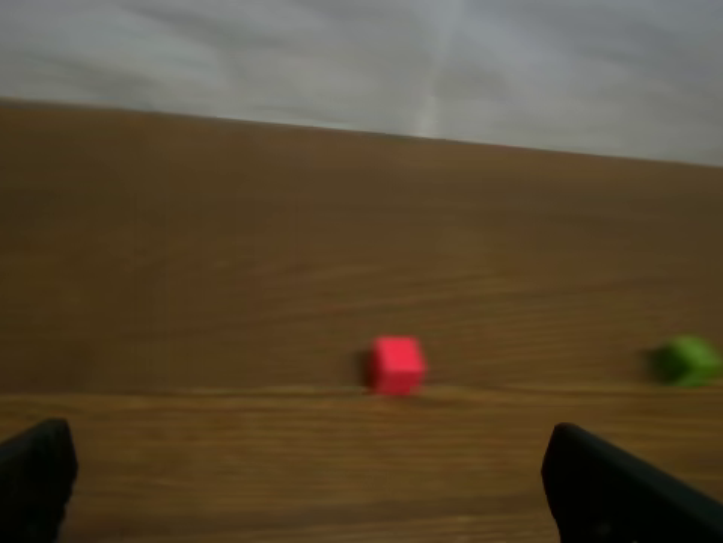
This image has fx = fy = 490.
> Someone named the side of the pink cube at (396, 364) that the green cube at (684, 359) is on and got it wrong. Which side did they name, left or right?
Left.
> Gust hitting the green cube at (684, 359) on its centre-facing side: would it move right or left in the photo?
Right.
